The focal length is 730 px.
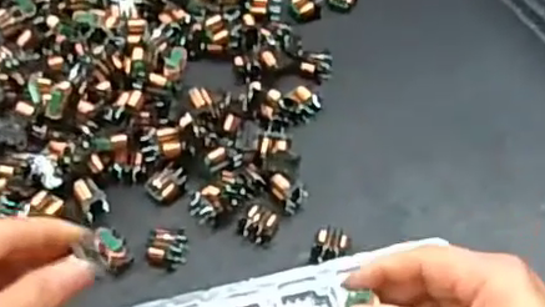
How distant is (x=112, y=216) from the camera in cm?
43.7

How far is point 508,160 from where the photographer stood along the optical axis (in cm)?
48.5

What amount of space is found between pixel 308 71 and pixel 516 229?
0.173 m

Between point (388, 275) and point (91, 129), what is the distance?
0.205 metres

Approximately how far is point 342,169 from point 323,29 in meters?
0.120

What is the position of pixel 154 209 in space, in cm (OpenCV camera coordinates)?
(-7.1, 3.3, 44.7)

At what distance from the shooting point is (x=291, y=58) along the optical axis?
1.654 ft

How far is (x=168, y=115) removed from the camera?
1.523 feet

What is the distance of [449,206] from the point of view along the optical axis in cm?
45.9

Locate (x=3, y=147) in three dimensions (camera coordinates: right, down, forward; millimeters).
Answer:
(-162, -4, 446)

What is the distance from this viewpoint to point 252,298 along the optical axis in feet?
1.303

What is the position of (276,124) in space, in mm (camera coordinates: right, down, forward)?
(3, -19, 474)

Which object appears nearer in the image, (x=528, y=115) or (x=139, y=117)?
(x=139, y=117)

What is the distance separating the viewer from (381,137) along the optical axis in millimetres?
483

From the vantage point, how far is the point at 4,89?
1.546 feet

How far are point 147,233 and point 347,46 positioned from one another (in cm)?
20.0

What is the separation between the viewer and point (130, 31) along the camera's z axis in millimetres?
484

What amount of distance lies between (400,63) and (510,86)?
0.082 metres

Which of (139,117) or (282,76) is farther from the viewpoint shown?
(282,76)
